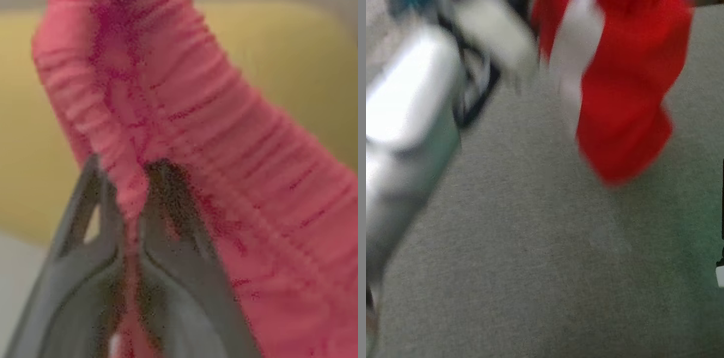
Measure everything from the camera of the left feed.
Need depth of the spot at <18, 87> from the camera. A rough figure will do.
91 cm
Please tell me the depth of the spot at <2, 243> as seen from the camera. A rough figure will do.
90 cm
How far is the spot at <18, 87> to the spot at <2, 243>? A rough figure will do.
25 cm
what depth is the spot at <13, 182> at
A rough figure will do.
98 cm
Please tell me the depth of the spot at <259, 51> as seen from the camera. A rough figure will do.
67 cm
